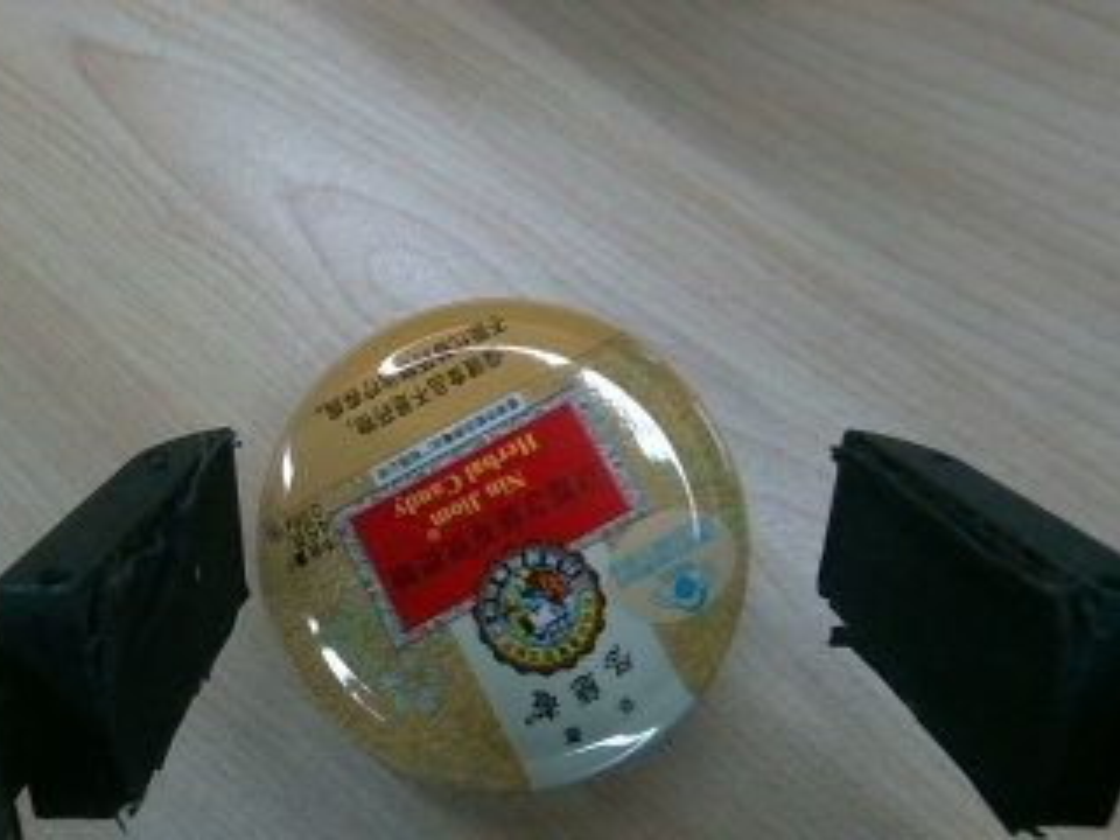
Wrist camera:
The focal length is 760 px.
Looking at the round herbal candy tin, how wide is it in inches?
Something like 2.8 inches.
